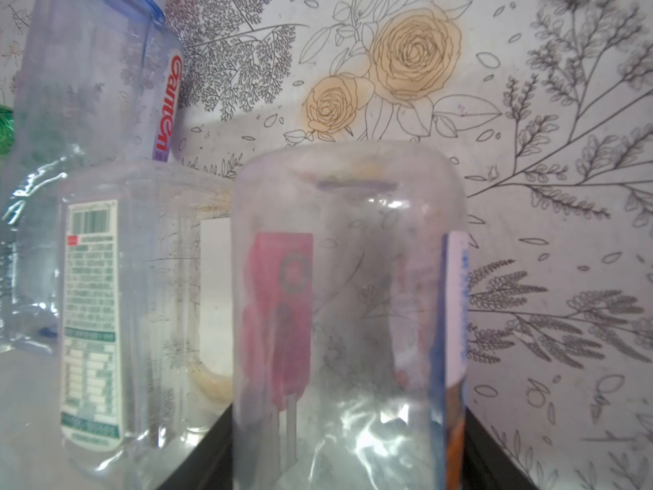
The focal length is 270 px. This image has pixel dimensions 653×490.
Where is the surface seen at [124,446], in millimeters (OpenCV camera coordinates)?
(-63, 59, 92)

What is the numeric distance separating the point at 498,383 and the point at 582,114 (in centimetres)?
9.8

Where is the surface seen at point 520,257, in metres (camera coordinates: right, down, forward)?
(0.074, 0.004, 0.099)

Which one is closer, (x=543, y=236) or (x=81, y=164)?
(x=543, y=236)

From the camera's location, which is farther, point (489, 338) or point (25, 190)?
point (25, 190)

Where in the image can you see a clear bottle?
(342, 297)

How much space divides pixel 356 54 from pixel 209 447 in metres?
0.147

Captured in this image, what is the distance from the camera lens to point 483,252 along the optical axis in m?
0.104

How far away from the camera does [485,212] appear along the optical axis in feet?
0.340

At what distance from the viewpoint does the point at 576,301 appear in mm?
92

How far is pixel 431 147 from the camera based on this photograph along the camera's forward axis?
0.367 ft

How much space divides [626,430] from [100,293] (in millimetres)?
179

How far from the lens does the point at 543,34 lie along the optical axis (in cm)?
9.7

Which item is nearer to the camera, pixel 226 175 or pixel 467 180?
pixel 467 180

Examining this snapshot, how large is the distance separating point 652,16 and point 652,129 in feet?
0.121

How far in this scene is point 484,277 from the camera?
0.339 feet

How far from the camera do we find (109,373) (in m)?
0.092

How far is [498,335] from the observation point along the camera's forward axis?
101mm
